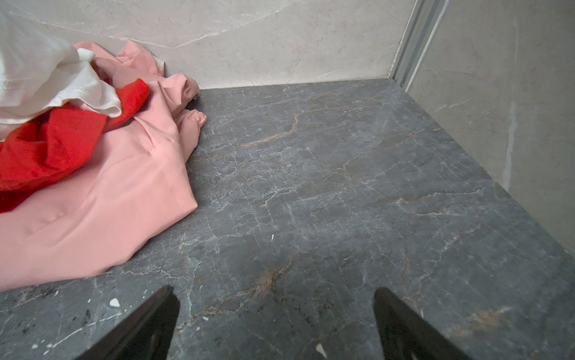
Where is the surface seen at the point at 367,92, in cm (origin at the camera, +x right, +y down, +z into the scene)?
(16.7, -14.8, 36.3)

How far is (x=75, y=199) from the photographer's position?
0.17m

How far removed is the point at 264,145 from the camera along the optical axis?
27.7 cm

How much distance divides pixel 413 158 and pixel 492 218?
9.2cm

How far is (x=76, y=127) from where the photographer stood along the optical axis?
0.638 feet

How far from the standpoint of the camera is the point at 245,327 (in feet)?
0.49

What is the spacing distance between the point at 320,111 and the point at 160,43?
0.998 ft

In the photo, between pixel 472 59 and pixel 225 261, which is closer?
pixel 225 261

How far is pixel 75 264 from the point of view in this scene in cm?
15.5

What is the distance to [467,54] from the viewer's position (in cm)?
30.7

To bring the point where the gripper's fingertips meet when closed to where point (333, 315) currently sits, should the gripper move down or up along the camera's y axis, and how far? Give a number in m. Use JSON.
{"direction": "down", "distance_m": 0.046}

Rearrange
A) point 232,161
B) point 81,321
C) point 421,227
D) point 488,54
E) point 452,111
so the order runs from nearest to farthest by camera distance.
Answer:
point 81,321
point 421,227
point 232,161
point 488,54
point 452,111

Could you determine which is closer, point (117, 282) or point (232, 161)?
point (117, 282)

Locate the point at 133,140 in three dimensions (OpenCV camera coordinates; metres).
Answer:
(-0.144, -0.037, 0.204)

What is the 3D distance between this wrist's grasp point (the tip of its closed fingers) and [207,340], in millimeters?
89

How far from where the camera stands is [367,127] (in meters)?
0.30

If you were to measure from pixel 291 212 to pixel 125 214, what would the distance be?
0.489 ft

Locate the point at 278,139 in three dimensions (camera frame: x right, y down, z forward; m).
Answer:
(0.004, -0.054, 0.284)

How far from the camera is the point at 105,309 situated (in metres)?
0.16

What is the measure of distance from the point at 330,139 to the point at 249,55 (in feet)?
0.76

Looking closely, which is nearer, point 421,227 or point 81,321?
point 81,321

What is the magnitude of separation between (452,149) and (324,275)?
0.798ft

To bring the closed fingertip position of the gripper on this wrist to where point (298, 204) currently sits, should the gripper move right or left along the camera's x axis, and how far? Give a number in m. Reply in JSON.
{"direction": "right", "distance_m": 0.025}

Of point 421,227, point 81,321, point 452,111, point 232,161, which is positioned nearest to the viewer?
point 81,321

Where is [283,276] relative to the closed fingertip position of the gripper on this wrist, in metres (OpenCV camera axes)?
(0.007, 0.026, 0.076)

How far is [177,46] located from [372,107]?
1.170ft

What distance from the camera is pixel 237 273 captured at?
0.565 feet
